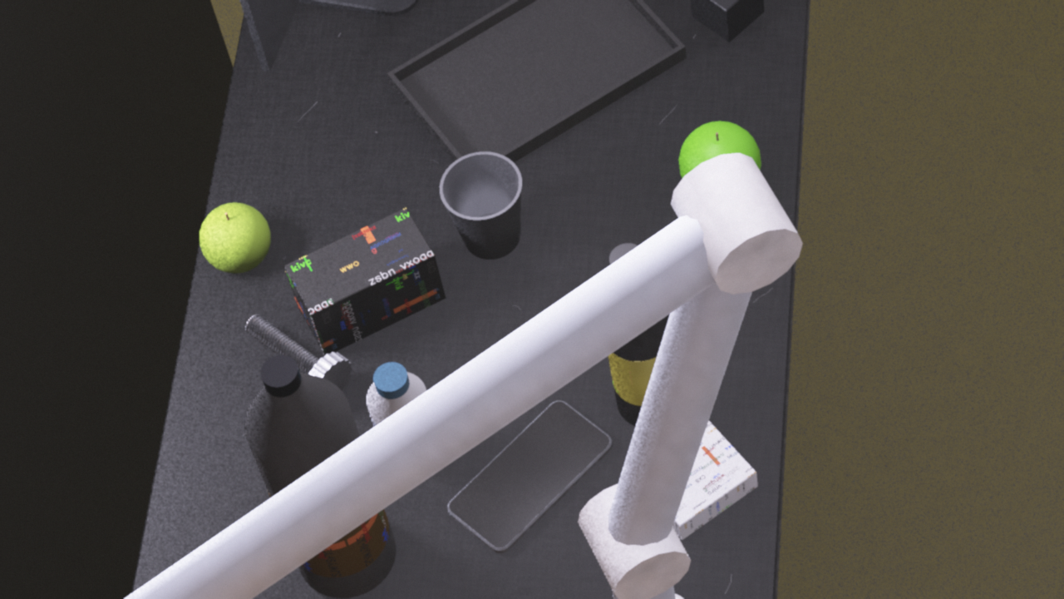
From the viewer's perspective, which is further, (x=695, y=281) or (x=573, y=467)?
(x=573, y=467)

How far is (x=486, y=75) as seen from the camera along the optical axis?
2715mm

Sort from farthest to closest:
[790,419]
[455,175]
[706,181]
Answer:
1. [790,419]
2. [455,175]
3. [706,181]

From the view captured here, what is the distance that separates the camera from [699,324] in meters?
1.949

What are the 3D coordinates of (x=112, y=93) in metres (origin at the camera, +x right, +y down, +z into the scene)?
(-0.459, -0.225, 3.033)

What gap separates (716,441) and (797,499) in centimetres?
98.1

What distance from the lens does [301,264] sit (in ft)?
8.305

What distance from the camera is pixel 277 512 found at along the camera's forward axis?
1.914 metres

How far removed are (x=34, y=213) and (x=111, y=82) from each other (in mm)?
291

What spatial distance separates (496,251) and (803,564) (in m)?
0.916

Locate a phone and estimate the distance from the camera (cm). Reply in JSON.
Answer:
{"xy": [529, 476], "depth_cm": 245.9}

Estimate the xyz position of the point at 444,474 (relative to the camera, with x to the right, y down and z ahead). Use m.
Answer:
(-0.079, 0.157, 2.479)

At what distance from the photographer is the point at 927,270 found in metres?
3.551

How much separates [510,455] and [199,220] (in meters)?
1.023

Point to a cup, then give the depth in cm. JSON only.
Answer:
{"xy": [485, 202], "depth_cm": 261.2}

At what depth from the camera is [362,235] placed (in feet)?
8.336

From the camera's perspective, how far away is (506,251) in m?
2.594

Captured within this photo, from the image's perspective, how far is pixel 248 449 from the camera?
251.8 centimetres

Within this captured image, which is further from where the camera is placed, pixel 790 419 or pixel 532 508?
pixel 790 419
